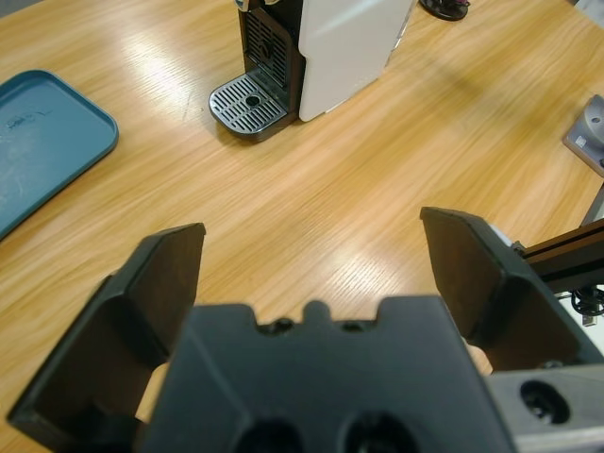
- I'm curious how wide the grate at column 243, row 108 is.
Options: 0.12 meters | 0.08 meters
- 0.08 meters
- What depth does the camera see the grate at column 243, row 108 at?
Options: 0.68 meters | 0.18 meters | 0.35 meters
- 0.35 meters
